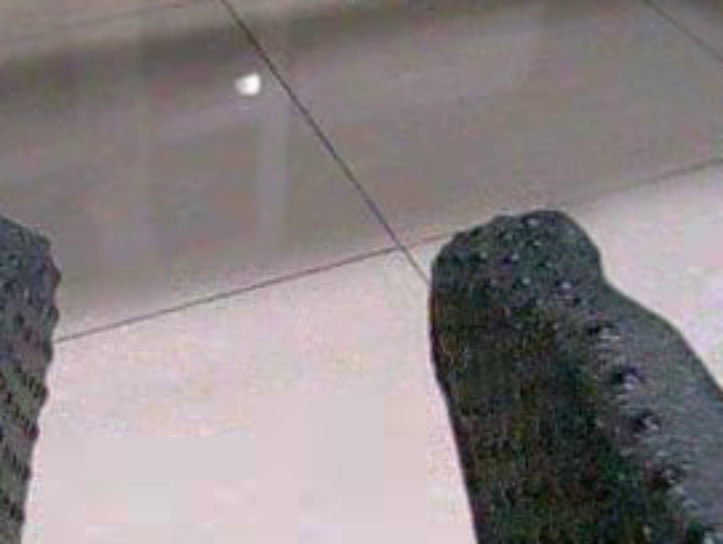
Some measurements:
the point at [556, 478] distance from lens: 3.2 in
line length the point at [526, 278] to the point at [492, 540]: 0.9 in
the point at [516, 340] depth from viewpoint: 3.5 in
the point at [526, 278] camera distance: 3.7 in
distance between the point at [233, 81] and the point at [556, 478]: 52.1 in
